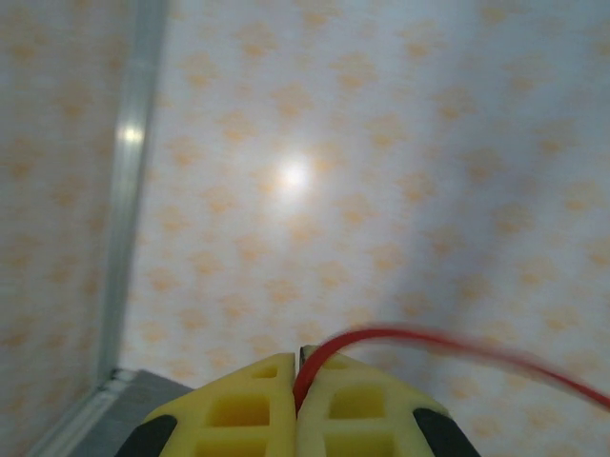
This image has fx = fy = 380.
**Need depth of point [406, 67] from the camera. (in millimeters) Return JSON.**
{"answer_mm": 500}

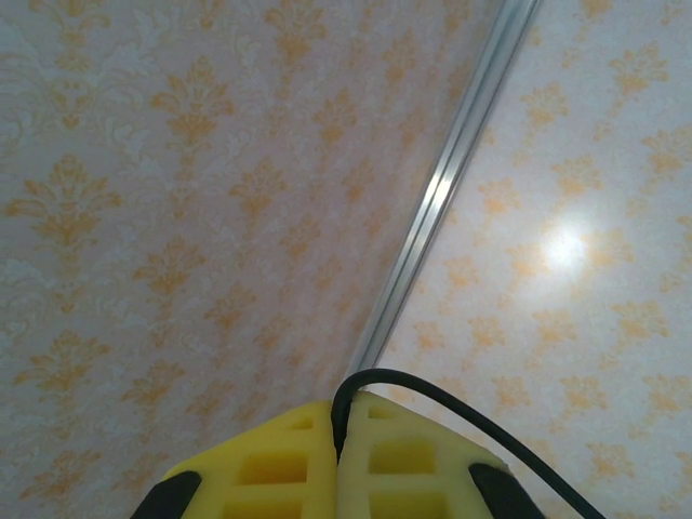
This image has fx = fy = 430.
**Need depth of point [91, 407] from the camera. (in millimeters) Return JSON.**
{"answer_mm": 329}

